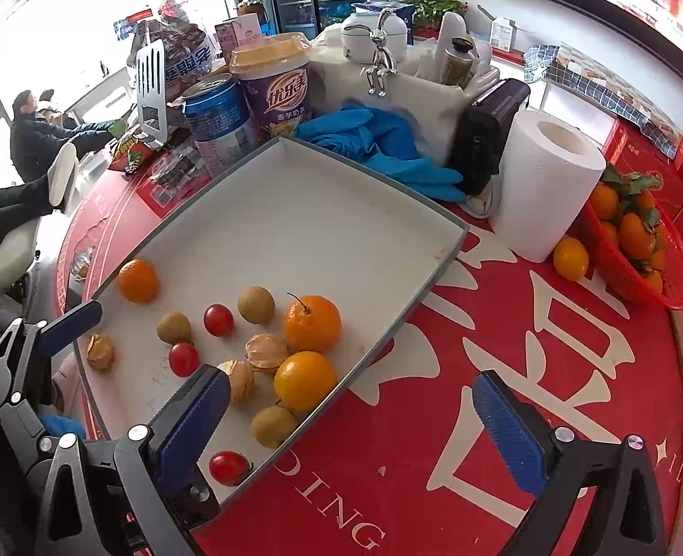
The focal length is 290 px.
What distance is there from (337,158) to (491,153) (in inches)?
5.22

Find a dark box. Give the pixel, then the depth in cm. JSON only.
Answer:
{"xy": [484, 134], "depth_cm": 19.5}

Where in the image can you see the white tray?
(442, 263)

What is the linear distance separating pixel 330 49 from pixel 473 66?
16.1 cm

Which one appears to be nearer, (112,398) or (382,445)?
(382,445)

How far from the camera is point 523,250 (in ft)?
0.68

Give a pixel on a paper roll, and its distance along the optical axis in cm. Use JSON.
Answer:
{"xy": [545, 185], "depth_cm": 15.8}

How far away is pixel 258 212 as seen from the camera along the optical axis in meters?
0.26

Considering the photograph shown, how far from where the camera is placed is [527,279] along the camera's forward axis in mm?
202

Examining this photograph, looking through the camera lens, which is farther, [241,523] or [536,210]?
[536,210]

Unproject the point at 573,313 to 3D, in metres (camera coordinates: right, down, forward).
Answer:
(0.187, 0.027, 0.181)

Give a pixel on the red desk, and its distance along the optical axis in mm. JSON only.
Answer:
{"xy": [512, 342], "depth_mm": 178}

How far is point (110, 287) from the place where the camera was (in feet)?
0.67

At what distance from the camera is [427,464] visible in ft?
0.47

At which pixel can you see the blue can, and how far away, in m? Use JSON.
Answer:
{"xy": [218, 122], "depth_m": 0.232}

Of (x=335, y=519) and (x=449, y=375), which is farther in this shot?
(x=449, y=375)

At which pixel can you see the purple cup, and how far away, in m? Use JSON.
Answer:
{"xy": [278, 91], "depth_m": 0.233}

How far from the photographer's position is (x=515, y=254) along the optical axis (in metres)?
0.22

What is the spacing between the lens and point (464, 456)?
0.469ft

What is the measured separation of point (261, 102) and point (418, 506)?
0.35 meters

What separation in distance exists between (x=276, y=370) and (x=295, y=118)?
243 millimetres

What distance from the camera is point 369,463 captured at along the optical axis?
0.488ft

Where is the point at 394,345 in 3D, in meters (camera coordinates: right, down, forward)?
(0.035, 0.045, 0.188)
